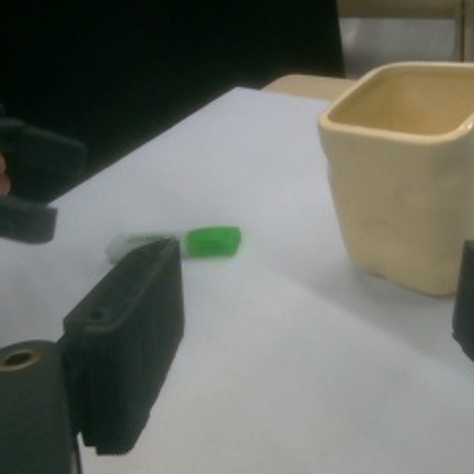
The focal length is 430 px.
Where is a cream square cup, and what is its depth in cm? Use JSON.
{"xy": [415, 222], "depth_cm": 22.2}
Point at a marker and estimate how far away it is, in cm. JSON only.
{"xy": [206, 241], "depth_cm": 34.4}
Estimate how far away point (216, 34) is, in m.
1.102
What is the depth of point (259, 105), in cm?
54.9
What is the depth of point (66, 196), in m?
0.487
